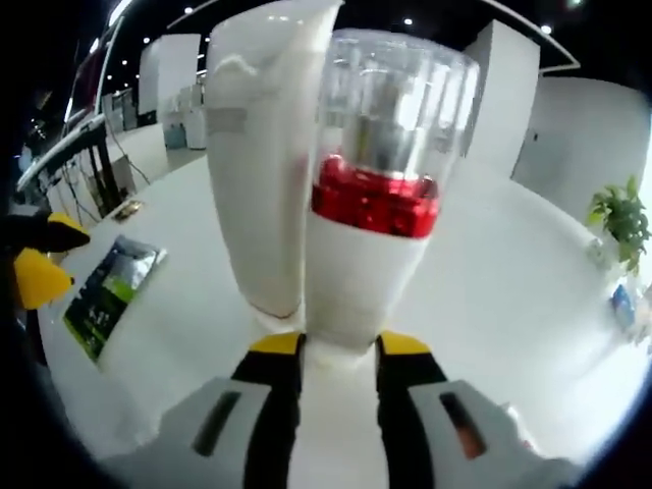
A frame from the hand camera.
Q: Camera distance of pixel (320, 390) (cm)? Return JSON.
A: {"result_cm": 11.5}
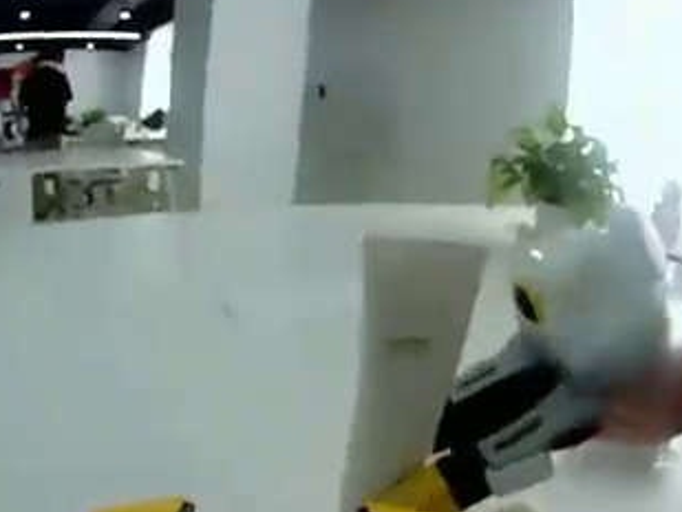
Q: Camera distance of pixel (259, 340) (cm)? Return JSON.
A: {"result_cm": 49.6}
